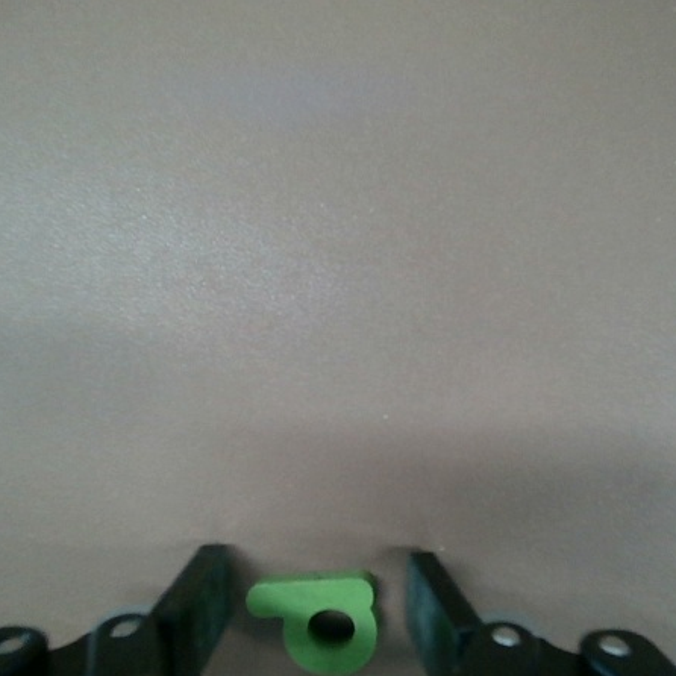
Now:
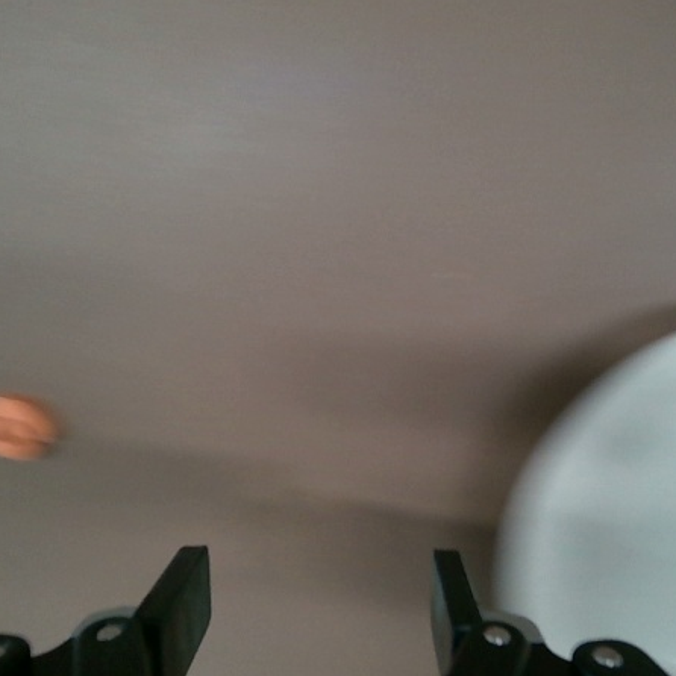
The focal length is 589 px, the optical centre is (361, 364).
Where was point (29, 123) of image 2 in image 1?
[34, 535]
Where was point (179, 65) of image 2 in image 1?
[246, 476]
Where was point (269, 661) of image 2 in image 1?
out of view
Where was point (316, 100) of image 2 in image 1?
[430, 533]
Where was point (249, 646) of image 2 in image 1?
out of view
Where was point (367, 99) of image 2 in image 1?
[502, 535]
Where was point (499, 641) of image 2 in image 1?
on the gripper
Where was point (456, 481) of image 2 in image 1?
out of view
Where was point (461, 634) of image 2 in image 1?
on the gripper
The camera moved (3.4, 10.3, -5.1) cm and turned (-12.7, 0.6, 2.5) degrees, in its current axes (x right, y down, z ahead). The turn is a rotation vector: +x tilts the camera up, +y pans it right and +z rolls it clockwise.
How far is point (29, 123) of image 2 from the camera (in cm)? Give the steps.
Same point in image 1: (34, 535)
Lens distortion: small
Corrected for the turn = (34, 535) rotated by (12.7, -0.6, -2.5) degrees = (44, 414)
Parallax in y = 414 - 123 = 291 px
Pixels from centre = 414 - 364 = 50 px
Depth = (focal length * move down - pixels from centre * move ahead) / parallax = (589 * 10.3 - 50 * (-5.1)) / 291 = (6066.7 - (-255)) / 291 = 6321.7 / 291 = 21.7 cm
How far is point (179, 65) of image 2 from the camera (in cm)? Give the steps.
Same point in image 1: (246, 476)
Lens distortion: small
Corrected for the turn = (246, 476) rotated by (12.7, -0.6, -2.5) degrees = (244, 349)
Parallax in y = 349 - 65 = 284 px
Pixels from centre = 349 - 364 = -15 px
Depth = (focal length * move down - pixels from centre * move ahead) / parallax = (589 * 10.3 - (-15) * (-5.1)) / 284 = (6066.7 - 76.5) / 284 = 5990.2 / 284 = 21.1 cm
